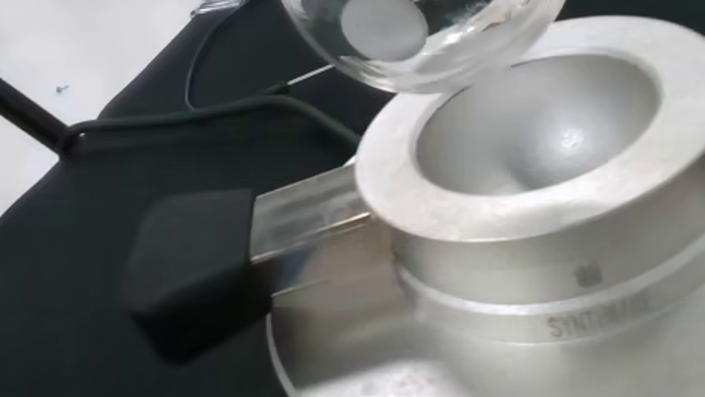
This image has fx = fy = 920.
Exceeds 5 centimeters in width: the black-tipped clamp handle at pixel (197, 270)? No.
